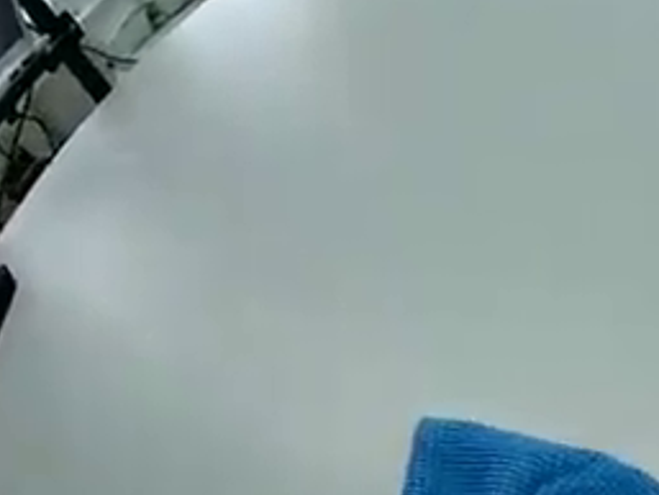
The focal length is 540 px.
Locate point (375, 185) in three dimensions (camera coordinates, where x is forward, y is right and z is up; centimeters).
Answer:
(24.0, 2.0, 2.7)

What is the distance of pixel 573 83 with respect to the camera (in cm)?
22.5

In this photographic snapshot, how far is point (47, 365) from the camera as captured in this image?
309 mm

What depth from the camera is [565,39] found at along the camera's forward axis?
0.824ft

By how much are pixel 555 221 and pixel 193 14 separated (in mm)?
647

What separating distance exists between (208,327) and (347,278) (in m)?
0.071

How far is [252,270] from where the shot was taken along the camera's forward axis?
247 millimetres

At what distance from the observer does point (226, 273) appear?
25.6cm

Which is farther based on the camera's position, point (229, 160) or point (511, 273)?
point (229, 160)

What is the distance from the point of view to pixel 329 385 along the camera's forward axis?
185mm

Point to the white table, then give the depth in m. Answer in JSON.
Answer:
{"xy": [614, 173], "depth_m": 0.182}

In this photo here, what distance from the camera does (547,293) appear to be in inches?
6.47

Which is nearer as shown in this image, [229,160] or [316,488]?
[316,488]

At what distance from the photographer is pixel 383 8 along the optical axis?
0.373 metres

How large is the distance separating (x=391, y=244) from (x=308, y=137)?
0.360 feet

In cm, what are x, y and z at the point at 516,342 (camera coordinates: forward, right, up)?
(15.9, 5.8, -2.9)

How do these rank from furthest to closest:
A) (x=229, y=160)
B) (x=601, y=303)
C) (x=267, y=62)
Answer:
(x=267, y=62), (x=229, y=160), (x=601, y=303)

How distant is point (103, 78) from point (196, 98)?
52.9 centimetres
